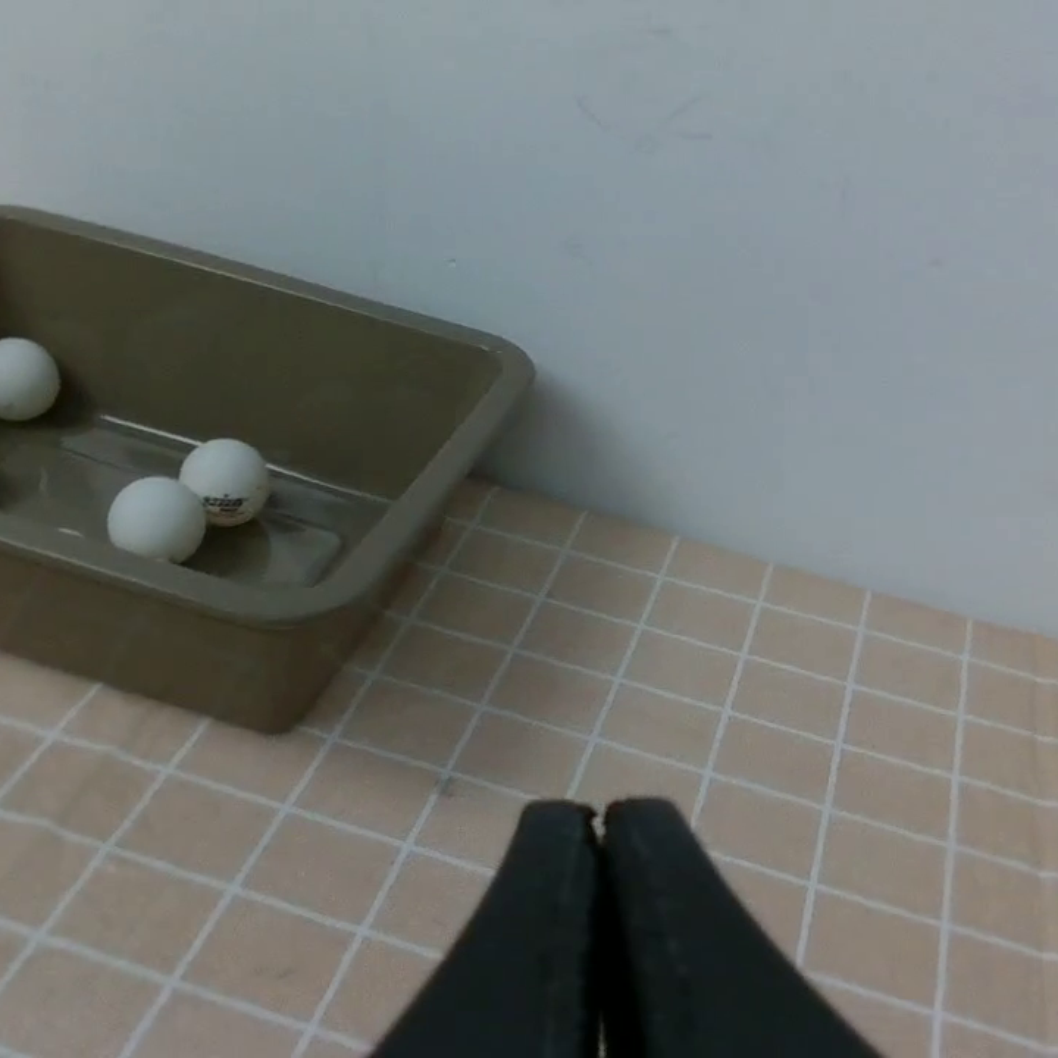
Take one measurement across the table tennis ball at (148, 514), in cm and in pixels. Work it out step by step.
Actual size ≈ 3.9 cm
Opposite edges: (113, 502), (204, 533)
Apparent size = √((204 - 113)² + (533 - 502)²) = 96 px
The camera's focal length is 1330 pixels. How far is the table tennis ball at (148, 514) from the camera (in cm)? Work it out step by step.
Depth = focal length × actual size / apparent size = 1330 × 3.9 / 96 = 54.0 cm
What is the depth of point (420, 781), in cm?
50.7
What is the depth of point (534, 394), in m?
0.646
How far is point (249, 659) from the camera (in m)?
0.475
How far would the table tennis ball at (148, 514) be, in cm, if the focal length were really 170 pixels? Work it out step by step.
Depth = focal length × actual size / apparent size = 170 × 3.9 / 96 = 6.9 cm
